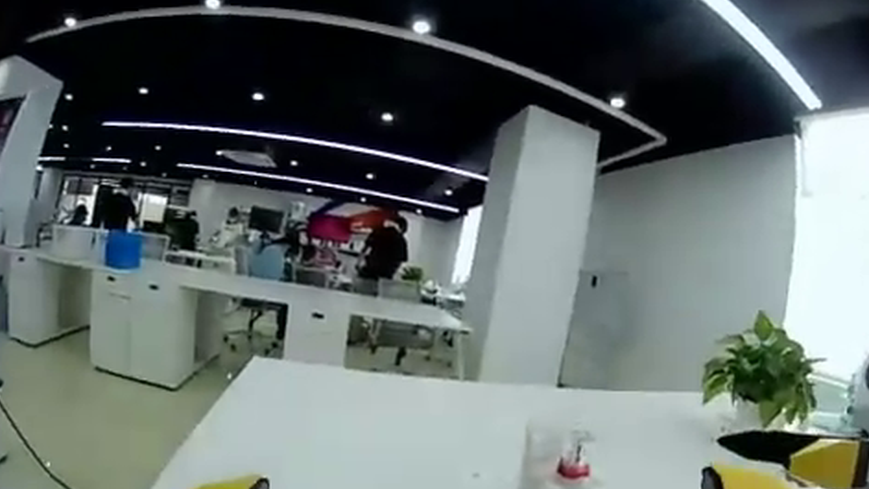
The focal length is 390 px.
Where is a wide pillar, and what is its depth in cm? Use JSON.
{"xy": [530, 244], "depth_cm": 291.9}
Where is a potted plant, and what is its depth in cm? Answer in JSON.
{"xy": [761, 368], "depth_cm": 85.3}
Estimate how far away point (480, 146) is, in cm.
440.4
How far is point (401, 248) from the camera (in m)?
4.40
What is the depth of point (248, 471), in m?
0.45
